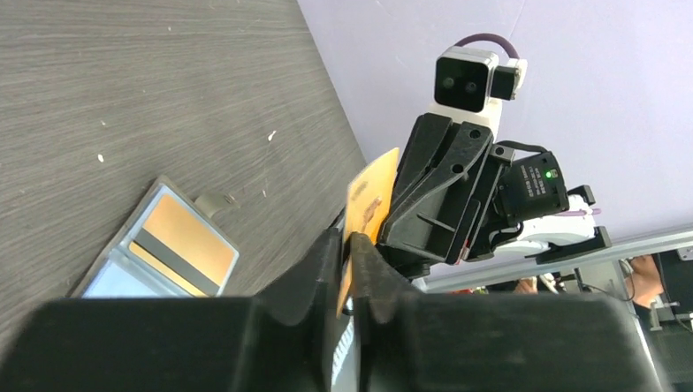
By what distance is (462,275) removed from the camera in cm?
83.5

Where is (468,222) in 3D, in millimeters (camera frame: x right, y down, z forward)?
(84, 19, 265)

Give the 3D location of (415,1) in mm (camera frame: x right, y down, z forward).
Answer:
(122, -346, 670)

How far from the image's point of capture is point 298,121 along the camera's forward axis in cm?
56.4

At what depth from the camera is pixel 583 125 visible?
663 mm

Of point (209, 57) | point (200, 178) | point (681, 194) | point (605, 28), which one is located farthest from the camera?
point (681, 194)

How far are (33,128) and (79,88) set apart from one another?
4.9 centimetres

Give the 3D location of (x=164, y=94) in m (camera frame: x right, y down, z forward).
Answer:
(-0.167, -0.093, 0.350)

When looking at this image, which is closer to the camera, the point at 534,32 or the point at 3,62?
the point at 3,62

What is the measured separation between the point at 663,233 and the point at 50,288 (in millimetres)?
881

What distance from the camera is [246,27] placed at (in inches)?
20.05

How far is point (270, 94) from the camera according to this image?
51.5 cm

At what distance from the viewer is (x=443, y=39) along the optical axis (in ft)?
2.23

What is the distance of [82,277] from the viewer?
0.24 meters

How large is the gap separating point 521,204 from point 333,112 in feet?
1.44

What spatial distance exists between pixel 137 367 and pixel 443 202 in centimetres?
24.7

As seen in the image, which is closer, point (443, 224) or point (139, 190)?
point (443, 224)

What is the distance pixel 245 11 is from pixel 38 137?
13.99 inches

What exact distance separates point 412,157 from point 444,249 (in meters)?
0.07

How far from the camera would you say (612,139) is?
657 mm

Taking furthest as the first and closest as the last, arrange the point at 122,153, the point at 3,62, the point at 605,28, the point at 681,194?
the point at 681,194
the point at 605,28
the point at 122,153
the point at 3,62

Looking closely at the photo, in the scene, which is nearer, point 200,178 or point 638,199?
point 200,178

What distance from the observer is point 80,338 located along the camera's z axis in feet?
0.10
